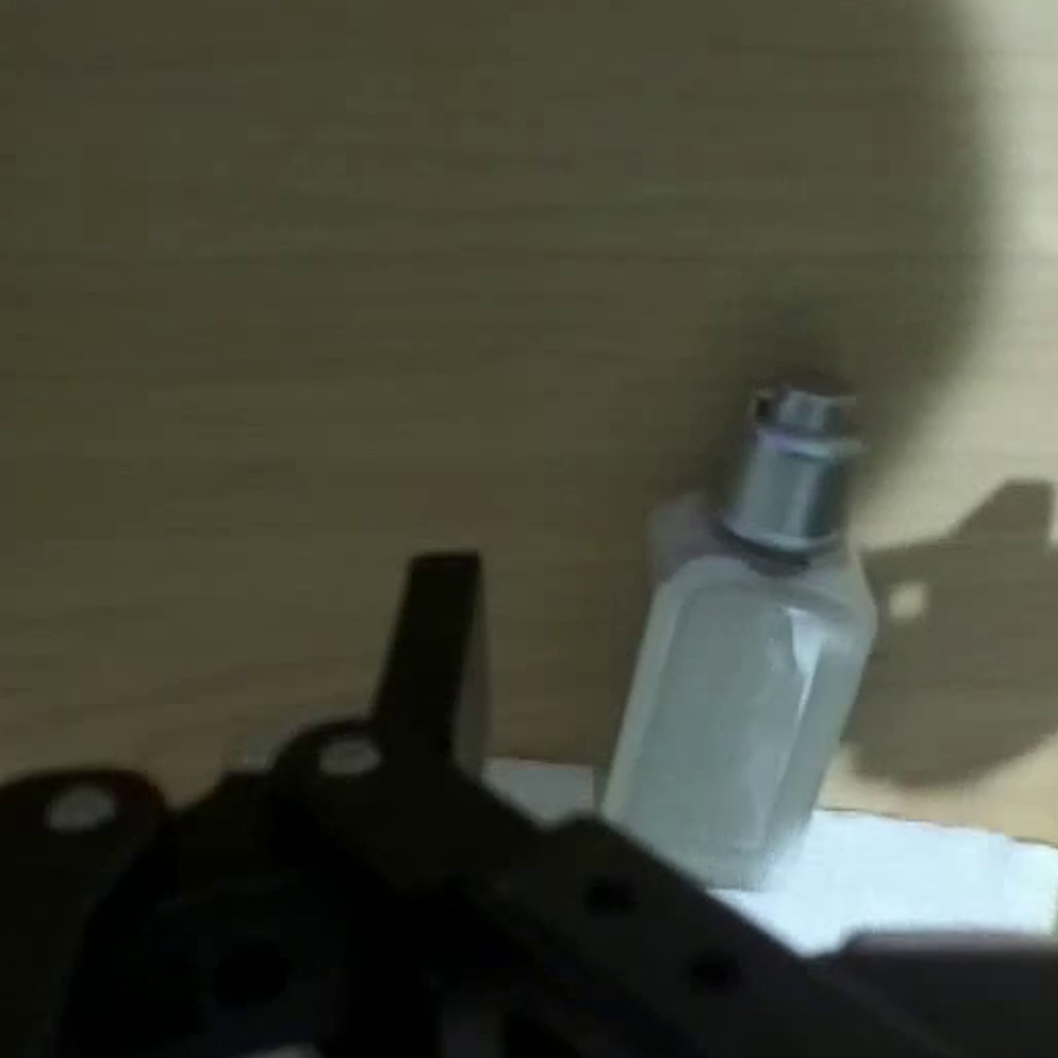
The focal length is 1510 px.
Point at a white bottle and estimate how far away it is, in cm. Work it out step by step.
Position in the image: (760, 624)
Opposite edges: (652, 611), (867, 649)
Apparent size = sqrt((867 - 652)^2 + (649 - 611)^2) = 218 px
Actual size: about 3.0 cm
Distance from the camera = focal length * actual size / apparent size = 1510 * 3.0 / 218 = 20.8 cm
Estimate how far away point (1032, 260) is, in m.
0.202
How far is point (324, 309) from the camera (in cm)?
20.3
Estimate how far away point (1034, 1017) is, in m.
0.090
